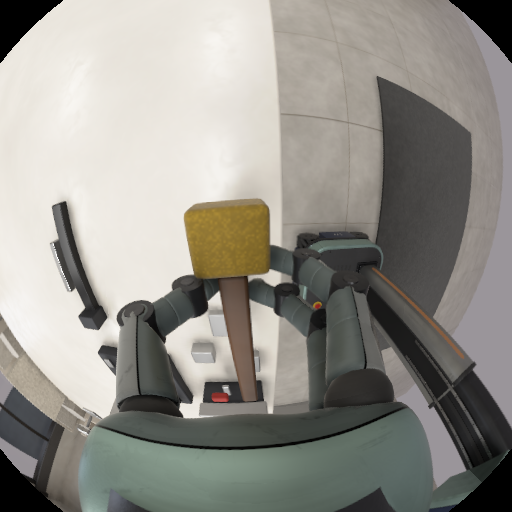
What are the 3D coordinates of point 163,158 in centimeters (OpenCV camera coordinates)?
(-11.3, -11.9, 19.6)

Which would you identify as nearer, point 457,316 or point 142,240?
point 142,240

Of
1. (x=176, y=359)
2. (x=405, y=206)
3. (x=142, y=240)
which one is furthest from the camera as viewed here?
(x=405, y=206)

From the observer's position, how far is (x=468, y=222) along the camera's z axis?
111.7cm

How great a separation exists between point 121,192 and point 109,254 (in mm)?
100

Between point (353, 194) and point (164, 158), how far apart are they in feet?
3.480

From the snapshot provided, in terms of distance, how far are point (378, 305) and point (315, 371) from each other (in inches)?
33.17

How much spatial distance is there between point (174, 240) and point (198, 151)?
118 mm

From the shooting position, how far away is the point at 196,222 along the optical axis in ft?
0.296

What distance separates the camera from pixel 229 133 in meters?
0.193

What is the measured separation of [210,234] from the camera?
9.3cm

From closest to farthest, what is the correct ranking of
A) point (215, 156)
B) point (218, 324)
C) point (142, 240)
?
point (215, 156) < point (142, 240) < point (218, 324)

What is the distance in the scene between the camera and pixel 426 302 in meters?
1.424

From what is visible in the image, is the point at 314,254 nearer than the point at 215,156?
Yes

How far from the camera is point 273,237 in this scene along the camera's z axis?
249mm

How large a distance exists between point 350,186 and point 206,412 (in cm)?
116.8

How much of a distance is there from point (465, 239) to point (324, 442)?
256.5 centimetres

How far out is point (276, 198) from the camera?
9.01 inches

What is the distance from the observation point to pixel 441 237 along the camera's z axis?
112.6 cm

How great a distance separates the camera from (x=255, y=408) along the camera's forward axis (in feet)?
1.014

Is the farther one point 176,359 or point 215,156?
point 176,359

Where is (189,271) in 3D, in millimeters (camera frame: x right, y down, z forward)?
(-93, 22, 260)

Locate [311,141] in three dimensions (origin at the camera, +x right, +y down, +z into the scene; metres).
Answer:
(0.288, -0.595, 0.853)
